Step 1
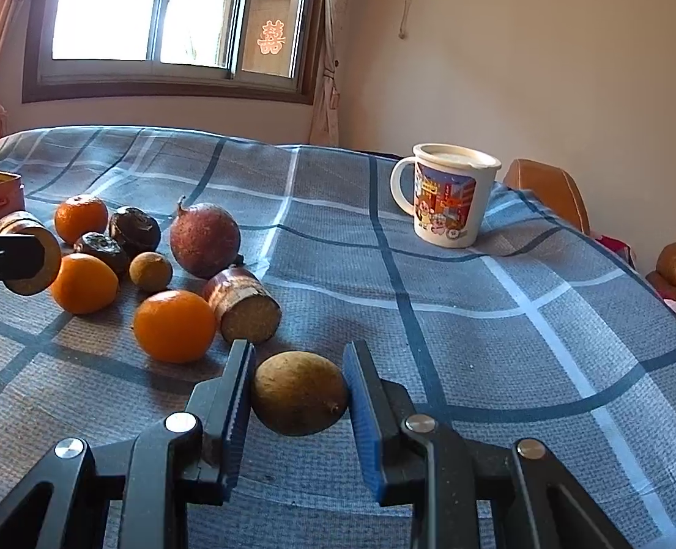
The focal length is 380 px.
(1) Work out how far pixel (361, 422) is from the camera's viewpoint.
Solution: approx. 9.0 centimetres
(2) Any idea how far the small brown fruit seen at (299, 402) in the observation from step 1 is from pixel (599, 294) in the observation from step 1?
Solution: approx. 24.8 centimetres
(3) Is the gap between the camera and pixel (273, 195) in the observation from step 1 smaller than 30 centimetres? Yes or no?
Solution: no
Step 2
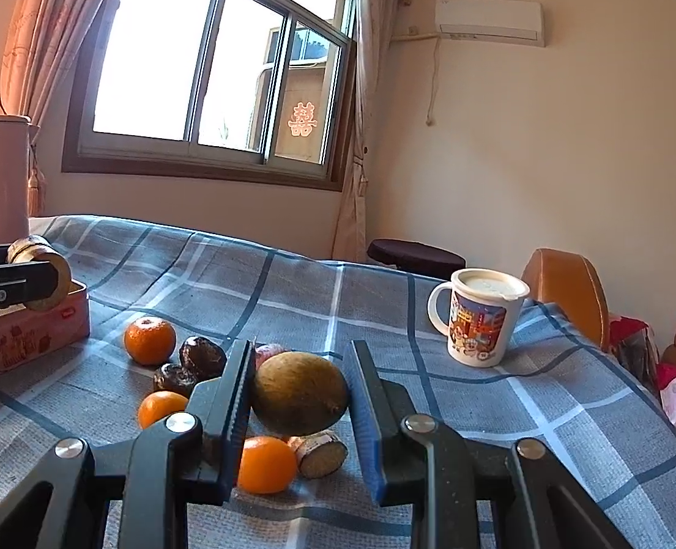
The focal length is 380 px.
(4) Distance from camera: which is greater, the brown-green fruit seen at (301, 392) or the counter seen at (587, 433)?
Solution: the counter
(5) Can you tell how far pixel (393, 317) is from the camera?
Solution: approx. 49.1 centimetres
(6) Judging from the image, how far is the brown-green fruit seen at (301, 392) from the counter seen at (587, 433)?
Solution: approx. 28.3 centimetres
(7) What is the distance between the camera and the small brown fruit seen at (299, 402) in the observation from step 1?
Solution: approx. 9.8 centimetres
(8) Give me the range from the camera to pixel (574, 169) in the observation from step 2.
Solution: approx. 197.5 centimetres
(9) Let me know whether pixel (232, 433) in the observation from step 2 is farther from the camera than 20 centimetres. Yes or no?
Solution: no
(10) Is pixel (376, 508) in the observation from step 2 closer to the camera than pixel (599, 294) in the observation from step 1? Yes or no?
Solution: yes
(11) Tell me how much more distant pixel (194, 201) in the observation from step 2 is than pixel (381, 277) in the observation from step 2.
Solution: approx. 103.2 centimetres
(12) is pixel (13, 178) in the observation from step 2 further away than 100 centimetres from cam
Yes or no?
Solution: no
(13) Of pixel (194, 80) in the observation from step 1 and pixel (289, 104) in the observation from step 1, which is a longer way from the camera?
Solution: pixel (289, 104) in the observation from step 1
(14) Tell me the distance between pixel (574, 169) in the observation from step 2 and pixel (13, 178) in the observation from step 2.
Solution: approx. 260.3 centimetres
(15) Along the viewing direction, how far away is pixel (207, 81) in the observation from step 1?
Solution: approx. 157.3 centimetres
